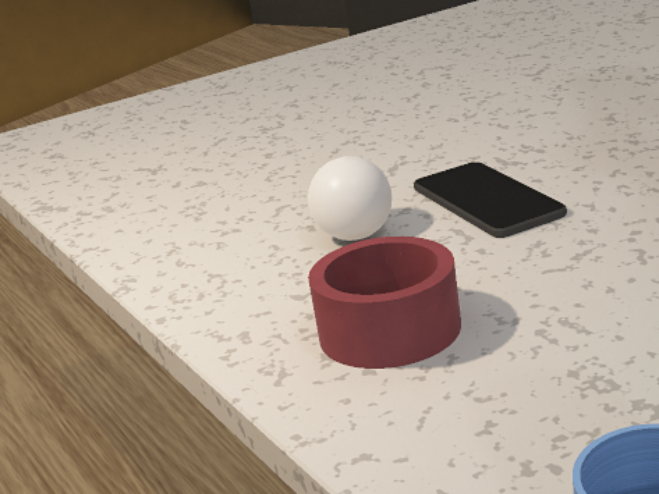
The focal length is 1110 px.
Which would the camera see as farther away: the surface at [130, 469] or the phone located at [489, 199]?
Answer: the surface at [130, 469]
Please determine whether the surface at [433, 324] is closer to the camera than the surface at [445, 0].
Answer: yes
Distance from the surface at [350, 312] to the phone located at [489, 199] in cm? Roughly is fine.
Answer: 26 cm
